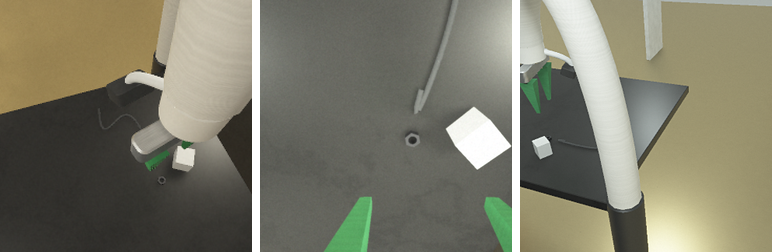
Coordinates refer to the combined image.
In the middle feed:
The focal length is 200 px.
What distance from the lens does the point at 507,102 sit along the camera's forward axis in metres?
0.216

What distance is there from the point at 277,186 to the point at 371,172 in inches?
5.11

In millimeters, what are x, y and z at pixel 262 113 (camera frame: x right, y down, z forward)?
(-142, -14, 238)

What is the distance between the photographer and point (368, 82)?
0.712ft

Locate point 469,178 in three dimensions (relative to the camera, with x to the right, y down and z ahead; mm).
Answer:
(110, 69, 256)

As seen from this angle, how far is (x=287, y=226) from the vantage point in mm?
306

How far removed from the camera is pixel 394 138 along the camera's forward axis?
9.47 inches

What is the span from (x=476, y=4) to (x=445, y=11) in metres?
0.029

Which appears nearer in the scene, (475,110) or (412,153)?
(475,110)

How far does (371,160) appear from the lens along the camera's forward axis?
0.833 ft

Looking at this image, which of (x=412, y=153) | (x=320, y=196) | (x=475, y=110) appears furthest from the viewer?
(x=320, y=196)

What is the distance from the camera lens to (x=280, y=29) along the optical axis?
0.665 feet

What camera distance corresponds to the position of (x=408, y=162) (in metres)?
0.252

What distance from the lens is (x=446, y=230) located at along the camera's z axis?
0.293 m

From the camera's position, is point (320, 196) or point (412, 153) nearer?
point (412, 153)

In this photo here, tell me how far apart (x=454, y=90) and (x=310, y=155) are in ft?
0.622

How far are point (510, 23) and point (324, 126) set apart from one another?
8.80 inches

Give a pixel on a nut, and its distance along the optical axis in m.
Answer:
(412, 142), 0.236 m

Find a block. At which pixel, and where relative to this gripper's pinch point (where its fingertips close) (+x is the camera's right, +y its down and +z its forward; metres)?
[477,138], offset (0.062, -0.035, 0.068)
